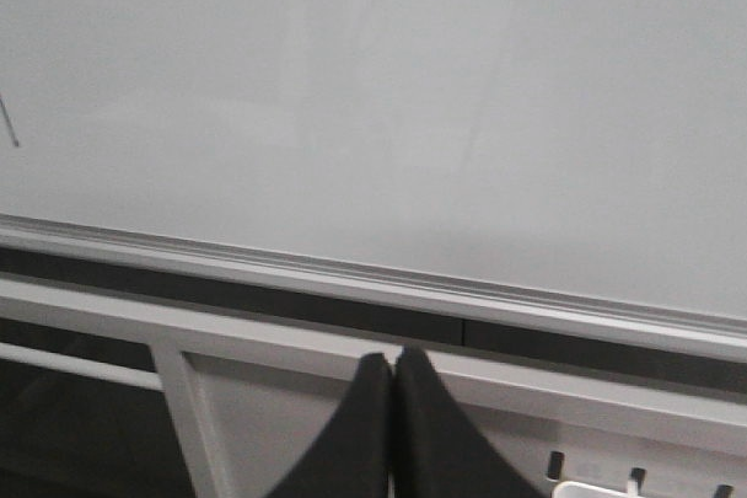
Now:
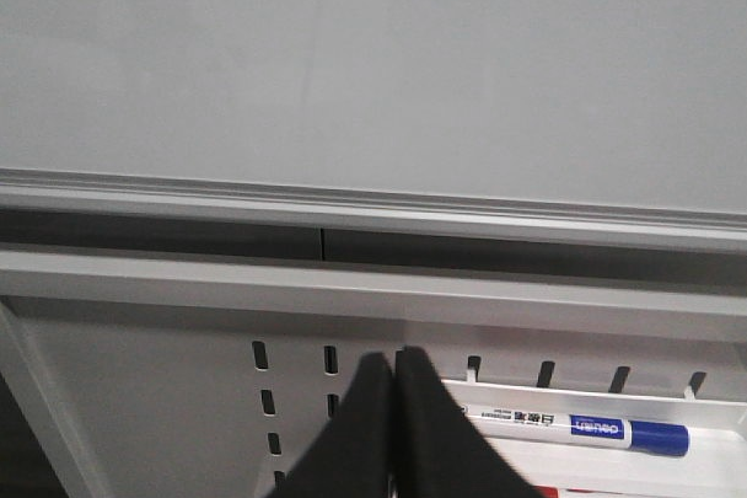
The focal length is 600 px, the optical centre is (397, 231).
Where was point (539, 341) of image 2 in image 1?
[710, 460]
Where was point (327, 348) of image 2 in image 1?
hidden
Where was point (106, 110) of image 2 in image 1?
[296, 199]
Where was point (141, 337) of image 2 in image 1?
[299, 403]
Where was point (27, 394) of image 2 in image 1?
[191, 442]
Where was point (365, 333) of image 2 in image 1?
[516, 428]
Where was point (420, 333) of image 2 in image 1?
[573, 436]
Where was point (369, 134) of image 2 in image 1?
[540, 233]
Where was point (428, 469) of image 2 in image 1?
on the gripper
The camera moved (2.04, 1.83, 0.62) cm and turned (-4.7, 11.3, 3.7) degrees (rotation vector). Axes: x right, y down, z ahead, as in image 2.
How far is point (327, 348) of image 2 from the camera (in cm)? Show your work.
Same point in image 1: hidden, so can't triangulate
Depth by eye ~ 32.7 cm
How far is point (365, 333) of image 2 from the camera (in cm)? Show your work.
Same point in image 1: (516, 428)
Lens distortion: small
Without the rotation = (516, 428) rotated by (4.7, -11.3, -3.7) degrees = (405, 367)
Disparity in x = 405 - 365 = 40 px
Pixels from centre = 405 - 397 = 8 px
Depth = (focal length * move right - pixels from centre * move ahead) / disparity = (600 * 2.04 - 8 * 0.62) / 40 = (1224 - 4.96) / 40 = 1219.04 / 40 = 30.5 cm
